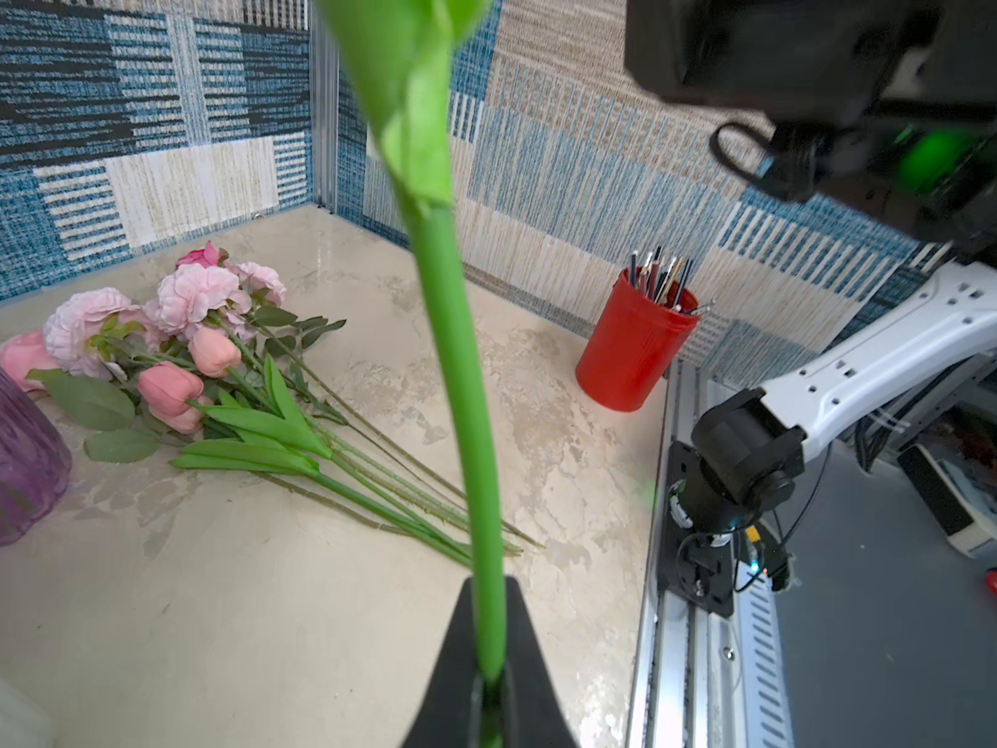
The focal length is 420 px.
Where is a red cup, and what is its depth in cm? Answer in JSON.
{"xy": [637, 338], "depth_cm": 51.4}
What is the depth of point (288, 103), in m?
0.710
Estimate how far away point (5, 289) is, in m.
0.476
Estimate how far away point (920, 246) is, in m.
0.526
